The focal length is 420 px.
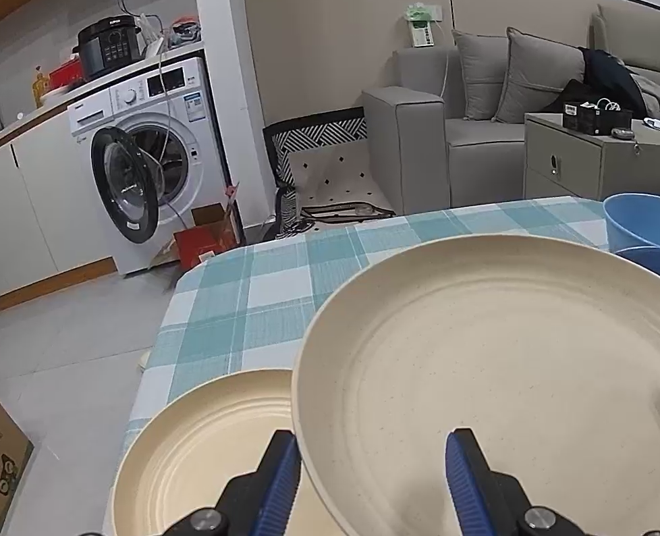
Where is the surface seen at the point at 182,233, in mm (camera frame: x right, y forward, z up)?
(-525, 1412, 132)

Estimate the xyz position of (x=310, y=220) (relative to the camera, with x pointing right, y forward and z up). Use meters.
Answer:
(-0.093, 1.898, 0.219)

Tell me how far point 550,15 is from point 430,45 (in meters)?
0.796

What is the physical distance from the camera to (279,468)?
0.097 m

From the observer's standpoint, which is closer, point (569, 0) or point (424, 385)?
point (424, 385)

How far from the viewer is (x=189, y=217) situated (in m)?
1.671

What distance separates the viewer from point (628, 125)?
87.5cm

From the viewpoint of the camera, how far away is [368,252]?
0.538 metres

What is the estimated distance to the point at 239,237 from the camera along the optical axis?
1759 mm

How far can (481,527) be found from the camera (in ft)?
0.229

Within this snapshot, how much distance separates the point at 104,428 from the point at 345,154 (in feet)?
5.723

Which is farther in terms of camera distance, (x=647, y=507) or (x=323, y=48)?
(x=323, y=48)

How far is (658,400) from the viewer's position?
5.15 inches

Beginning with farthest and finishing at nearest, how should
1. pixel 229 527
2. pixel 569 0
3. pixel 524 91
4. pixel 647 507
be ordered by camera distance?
pixel 569 0 > pixel 524 91 > pixel 647 507 > pixel 229 527

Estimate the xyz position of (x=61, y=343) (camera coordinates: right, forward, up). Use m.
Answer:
(-1.101, 1.406, -0.257)

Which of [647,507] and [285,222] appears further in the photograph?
[285,222]

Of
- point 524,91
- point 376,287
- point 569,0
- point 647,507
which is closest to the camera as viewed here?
point 647,507

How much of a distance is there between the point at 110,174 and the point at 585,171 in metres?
1.685

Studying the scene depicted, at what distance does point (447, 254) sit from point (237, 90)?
61.01 inches

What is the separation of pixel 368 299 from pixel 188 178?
1603mm

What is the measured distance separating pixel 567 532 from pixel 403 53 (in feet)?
6.994

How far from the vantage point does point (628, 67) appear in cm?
179.2

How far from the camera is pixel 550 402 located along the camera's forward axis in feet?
0.470
